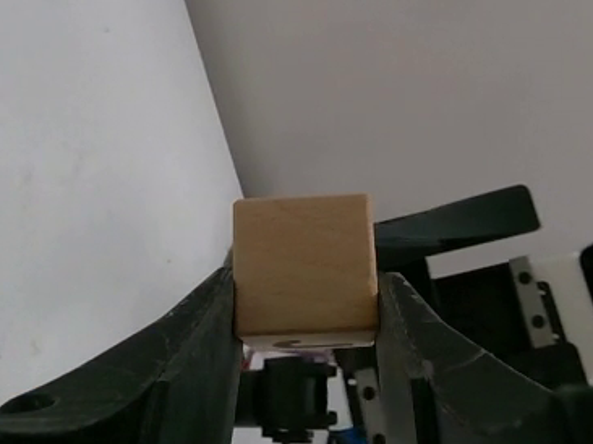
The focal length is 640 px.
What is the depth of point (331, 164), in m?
0.859
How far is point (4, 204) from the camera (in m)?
0.426
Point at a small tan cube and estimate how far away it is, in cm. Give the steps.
Location: (303, 251)
Endpoints: (235, 274), (375, 270)
Apparent span = sqrt((375 - 235)**2 + (274 - 270)**2) = 140 px
Actual span ~ 2.9 cm
Depth = focal length * actual span / apparent span = 640 * 2.9 / 140 = 13.3 cm
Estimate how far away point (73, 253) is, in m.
0.495
